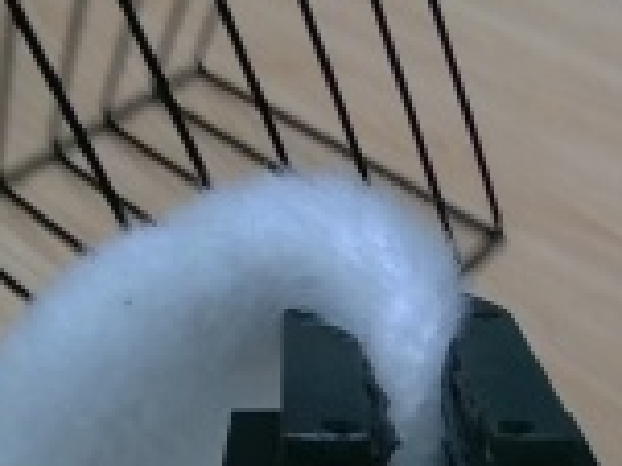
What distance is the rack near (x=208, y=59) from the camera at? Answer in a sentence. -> In camera coordinates, the rack near (x=208, y=59) has a depth of 483 mm.
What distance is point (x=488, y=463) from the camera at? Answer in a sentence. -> In camera coordinates, point (x=488, y=463) has a depth of 77 mm.
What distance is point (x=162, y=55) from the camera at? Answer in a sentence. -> In camera coordinates, point (x=162, y=55) has a depth of 484 mm.
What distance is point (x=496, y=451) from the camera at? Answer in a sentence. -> In camera coordinates, point (x=496, y=451) has a depth of 76 mm.
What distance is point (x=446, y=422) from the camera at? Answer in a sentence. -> In camera coordinates, point (x=446, y=422) has a depth of 92 mm.
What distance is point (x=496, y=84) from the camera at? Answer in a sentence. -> In camera coordinates, point (x=496, y=84) has a depth of 470 mm.
